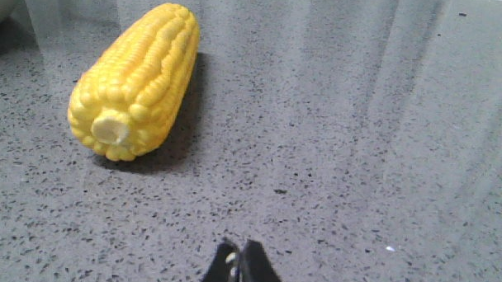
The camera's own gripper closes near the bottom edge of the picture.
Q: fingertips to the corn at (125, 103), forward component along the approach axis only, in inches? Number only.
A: 3.2
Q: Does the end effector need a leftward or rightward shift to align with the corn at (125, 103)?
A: left
